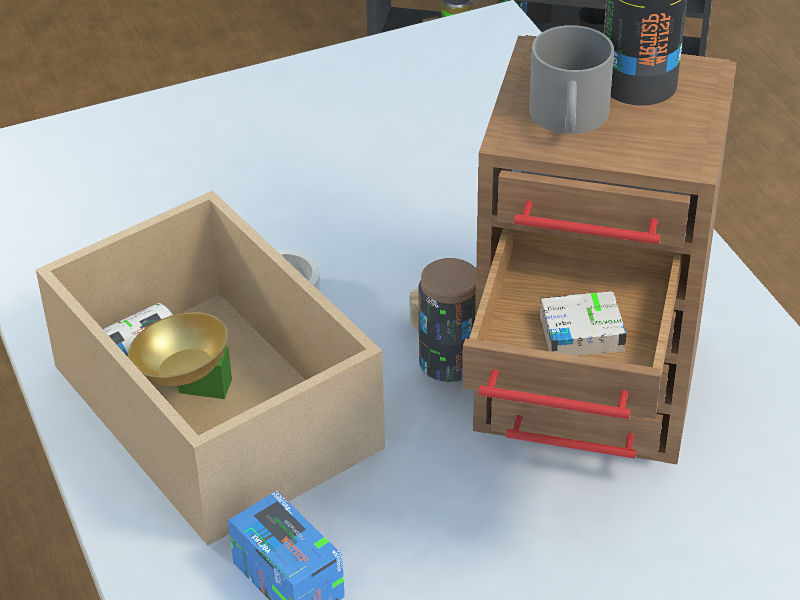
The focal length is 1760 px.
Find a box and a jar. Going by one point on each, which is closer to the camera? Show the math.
Box: at (583, 324), depth ≈ 192.1 cm
Jar: at (445, 316), depth ≈ 220.0 cm
Depths: 192.1 < 220.0
Closer: box
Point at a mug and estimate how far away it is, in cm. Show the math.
Position in the image: (571, 90)
Edges: (531, 77), (611, 82)
Size in the image = √((611 − 531)² + (82 − 77)²) = 80 px
Actual size ≈ 8.7 cm
Depth = focal length × actual size ÷ size in the image = 1760 × 8.7 ÷ 80 = 191.4 cm
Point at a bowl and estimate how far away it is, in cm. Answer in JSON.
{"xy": [179, 348], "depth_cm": 223.7}
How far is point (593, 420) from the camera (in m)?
2.14
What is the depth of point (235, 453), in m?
2.02
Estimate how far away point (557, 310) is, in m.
1.94
